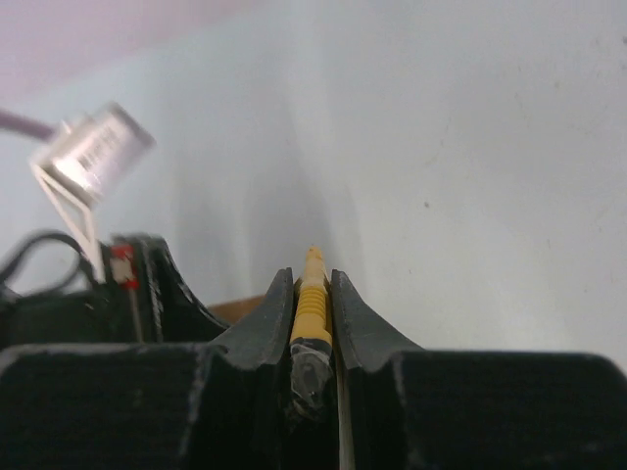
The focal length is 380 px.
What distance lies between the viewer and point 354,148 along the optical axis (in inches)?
15.83

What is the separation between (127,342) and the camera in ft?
0.550

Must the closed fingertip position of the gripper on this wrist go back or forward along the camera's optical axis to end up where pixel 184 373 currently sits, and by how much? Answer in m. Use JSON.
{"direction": "back", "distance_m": 0.115}

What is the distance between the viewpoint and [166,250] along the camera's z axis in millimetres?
180

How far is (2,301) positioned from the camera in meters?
0.165

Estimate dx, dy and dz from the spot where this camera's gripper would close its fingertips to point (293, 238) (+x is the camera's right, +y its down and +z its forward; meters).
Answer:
(-0.024, -0.016, 0.241)

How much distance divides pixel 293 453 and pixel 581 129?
1.252 feet

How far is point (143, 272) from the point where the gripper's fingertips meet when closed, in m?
0.079

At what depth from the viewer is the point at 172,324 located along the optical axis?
18.5 cm

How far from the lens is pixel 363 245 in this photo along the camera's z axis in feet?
1.203

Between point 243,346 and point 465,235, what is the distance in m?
0.302

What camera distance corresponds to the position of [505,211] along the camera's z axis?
0.337 meters

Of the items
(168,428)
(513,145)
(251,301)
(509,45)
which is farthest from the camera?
(509,45)

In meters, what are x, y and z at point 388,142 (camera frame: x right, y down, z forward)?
(0.072, -0.098, 0.393)

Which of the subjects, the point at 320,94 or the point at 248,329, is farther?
the point at 320,94

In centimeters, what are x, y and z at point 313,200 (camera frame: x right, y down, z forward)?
(-0.5, -3.9, 39.8)

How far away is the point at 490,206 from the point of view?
0.343m

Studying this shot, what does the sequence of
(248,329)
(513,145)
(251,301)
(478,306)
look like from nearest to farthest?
(248,329) < (251,301) < (478,306) < (513,145)

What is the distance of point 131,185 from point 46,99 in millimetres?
264

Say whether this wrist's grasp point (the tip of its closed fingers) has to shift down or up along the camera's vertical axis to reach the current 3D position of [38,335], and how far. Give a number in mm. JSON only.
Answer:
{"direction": "down", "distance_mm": 24}

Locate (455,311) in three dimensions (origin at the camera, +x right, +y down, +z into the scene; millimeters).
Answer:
(116, 63, 324)

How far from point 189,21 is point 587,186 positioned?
51.2 centimetres

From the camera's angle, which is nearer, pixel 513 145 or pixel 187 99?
pixel 513 145

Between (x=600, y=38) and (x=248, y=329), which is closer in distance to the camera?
(x=248, y=329)

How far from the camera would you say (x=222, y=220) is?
1.387 feet

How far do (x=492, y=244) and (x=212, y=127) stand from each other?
1.130ft

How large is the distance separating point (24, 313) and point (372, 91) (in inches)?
14.56
